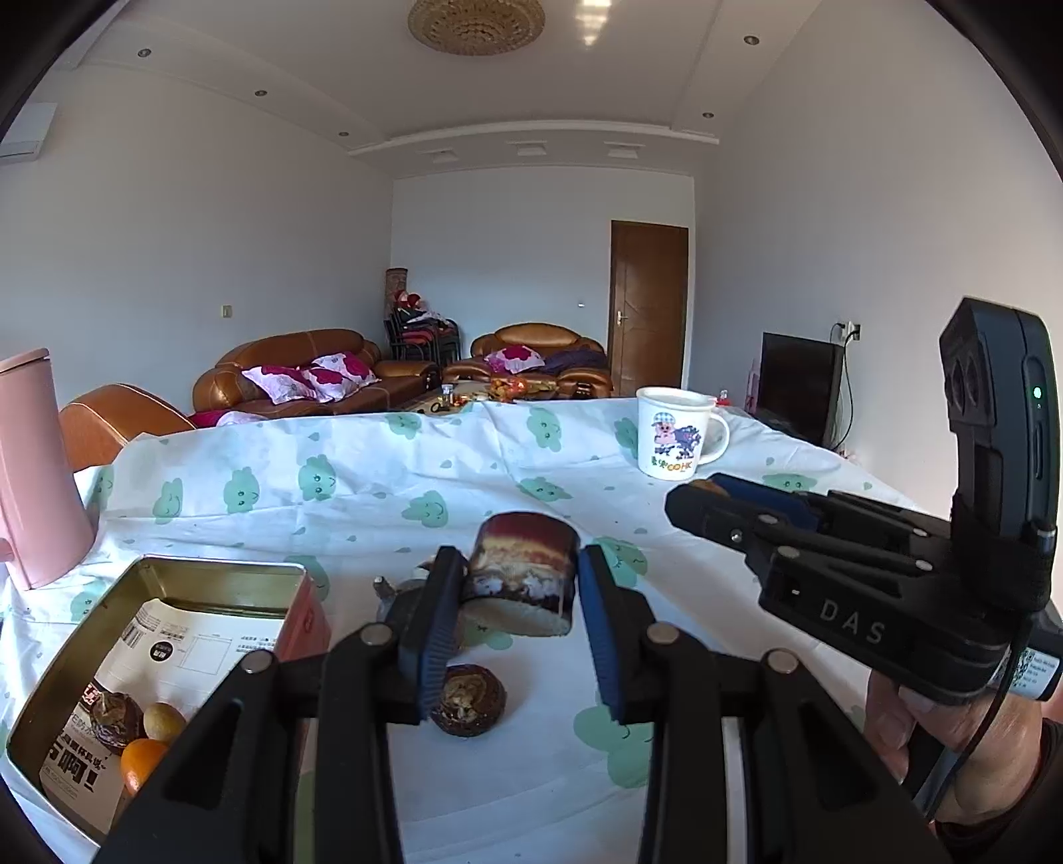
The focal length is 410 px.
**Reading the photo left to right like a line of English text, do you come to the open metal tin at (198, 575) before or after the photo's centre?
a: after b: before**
b

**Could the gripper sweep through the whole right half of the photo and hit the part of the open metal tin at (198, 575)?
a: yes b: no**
b

